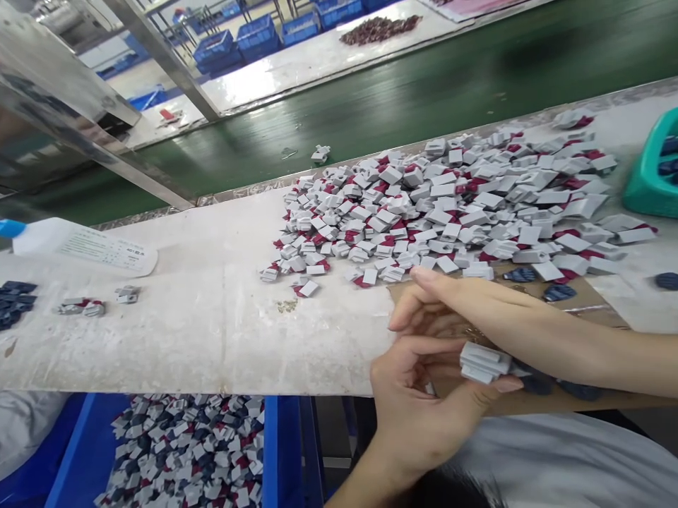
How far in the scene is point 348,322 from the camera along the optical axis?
262 millimetres

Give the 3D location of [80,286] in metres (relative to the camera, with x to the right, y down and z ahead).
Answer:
(-0.520, 0.088, 0.388)

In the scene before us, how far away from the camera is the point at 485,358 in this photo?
13.3 cm

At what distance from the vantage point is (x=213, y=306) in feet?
1.010

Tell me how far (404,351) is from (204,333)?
27.4cm

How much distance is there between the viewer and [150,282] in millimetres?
356

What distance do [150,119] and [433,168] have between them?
1.167m

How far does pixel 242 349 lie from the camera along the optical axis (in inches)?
10.58

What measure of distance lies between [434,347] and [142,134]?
3.816 ft

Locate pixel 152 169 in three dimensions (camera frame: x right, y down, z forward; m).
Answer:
(-0.315, -0.191, 0.346)

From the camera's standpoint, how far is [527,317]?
4.64 inches

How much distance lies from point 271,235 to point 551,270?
340 mm

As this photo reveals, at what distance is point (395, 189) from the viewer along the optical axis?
0.300 m

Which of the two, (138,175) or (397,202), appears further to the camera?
(138,175)

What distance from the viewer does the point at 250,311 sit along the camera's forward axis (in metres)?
0.292

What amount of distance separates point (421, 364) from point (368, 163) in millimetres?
304

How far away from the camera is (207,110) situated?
0.589m

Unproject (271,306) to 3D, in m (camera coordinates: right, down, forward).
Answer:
(-0.093, 0.095, 0.291)

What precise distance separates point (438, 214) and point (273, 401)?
16.86 inches
